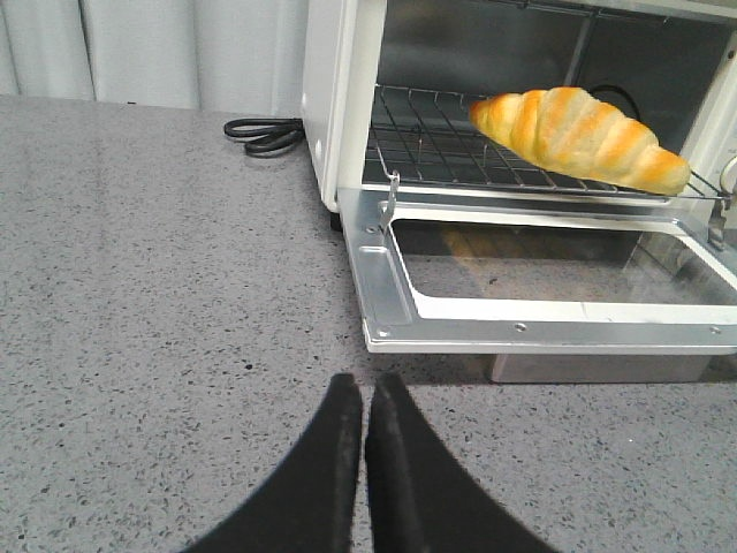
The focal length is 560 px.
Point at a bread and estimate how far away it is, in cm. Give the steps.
Location: (564, 131)
Edges: (472, 103), (687, 163)
Size in pixels = sqrt((687 - 472)**2 + (163 - 103)**2) = 223 px
Physical size ~ 15.3 cm
Distance from the camera = focal length * physical size / size in pixels = 560 * 15.3 / 223 = 38.4 cm
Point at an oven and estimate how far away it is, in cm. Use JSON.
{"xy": [564, 277], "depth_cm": 41.5}
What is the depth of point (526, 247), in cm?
44.7
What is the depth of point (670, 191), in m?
0.388
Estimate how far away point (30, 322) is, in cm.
30.7
